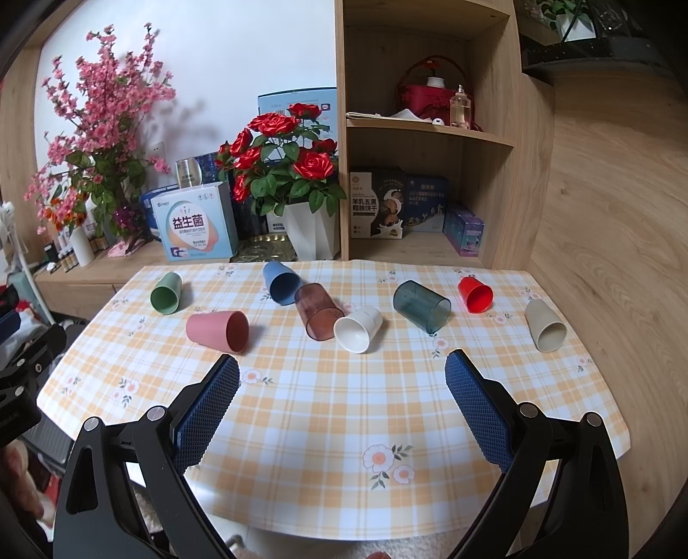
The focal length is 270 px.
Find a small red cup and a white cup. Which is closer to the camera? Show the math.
Small red cup: at (476, 296), depth ≈ 51.5 cm
White cup: at (354, 330), depth ≈ 44.4 cm
Comparison: 44.4 < 51.5
Closer: white cup
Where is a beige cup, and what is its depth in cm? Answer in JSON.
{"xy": [545, 340], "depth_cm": 40.1}
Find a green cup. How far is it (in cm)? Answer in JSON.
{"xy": [166, 297], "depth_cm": 53.2}
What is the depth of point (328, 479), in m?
0.257
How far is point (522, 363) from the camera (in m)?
0.379
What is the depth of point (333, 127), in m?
0.742
